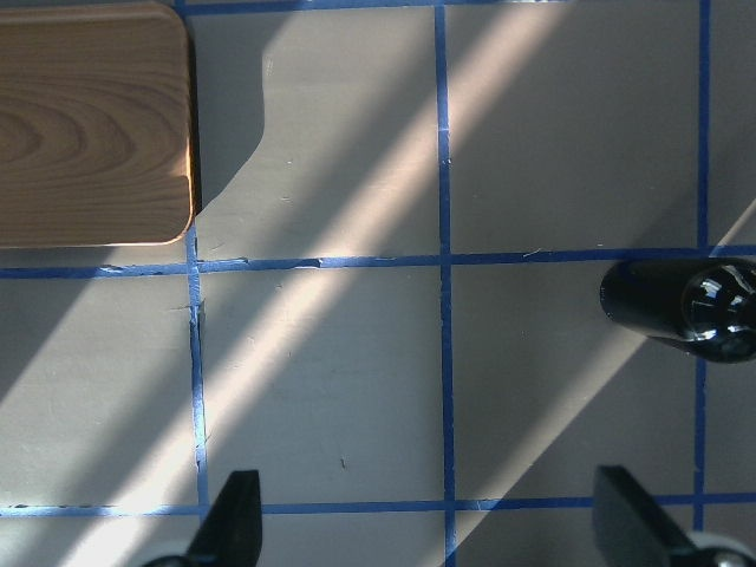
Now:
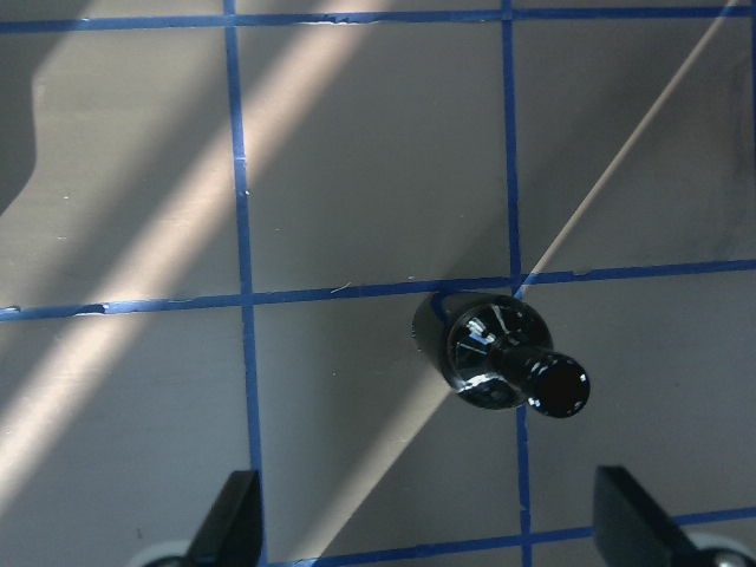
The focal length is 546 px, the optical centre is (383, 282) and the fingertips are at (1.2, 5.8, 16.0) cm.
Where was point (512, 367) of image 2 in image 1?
out of view
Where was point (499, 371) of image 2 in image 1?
[747, 325]
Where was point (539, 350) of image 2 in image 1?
out of view
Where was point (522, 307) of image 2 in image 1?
out of view
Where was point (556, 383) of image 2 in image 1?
out of view
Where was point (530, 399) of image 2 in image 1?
out of view
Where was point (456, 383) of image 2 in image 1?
[688, 335]
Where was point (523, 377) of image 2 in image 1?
out of view
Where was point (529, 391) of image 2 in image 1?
out of view
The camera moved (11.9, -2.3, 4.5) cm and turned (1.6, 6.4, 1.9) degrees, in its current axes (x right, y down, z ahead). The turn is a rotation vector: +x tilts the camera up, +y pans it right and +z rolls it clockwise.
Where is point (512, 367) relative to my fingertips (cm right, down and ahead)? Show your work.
In image 1: out of view, so can't triangulate
Depth by eye ≈ 28.8 cm
Right of the camera = (x - centre x) * depth / focal length = (512 - 383) * 28.8 / 546 = 6.8 cm
Down from the camera = (y - centre y) * depth / focal length = (367 - 282) * 28.8 / 546 = 4.5 cm
From the fingertips = (right, down, depth) - fingertips = (6.8, 4.5, 28.8) - (1.2, 5.8, 16.0) = (5.6, -1.3, 12.8) cm
Is that point where the fingertips would close? no
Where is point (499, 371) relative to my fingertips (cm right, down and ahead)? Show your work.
In image 1: (747, 325)
Lens distortion: small
With the camera's turn undone = (747, 325) rotated by (-1.6, -6.4, -1.9) degrees = (667, 327)
Parallax in x = 667 - 499 = 168 px
Pixels from centre = 667 - 383 = 284 px
Depth = (focal length * move right - pixels from centre * move ahead) / parallax = (546 * 11.9 - 284 * 4.5) / 168 = (6497.4 - 1278) / 168 = 5219.4 / 168 = 31.1 cm
Right of the camera = (x - centre x) * depth / focal length = (499 - 383) * 31.1 / 546 = 6.6 cm
Down from the camera = (y - centre y) * depth / focal length = (371 - 282) * 31.1 / 546 = 5.1 cm
From the fingertips = (right, down, depth) - fingertips = (6.6, 5.1, 31.1) - (1.2, 5.8, 16.0) = (5.4, -0.7, 15.1) cm
Is that point where the fingertips would close? no
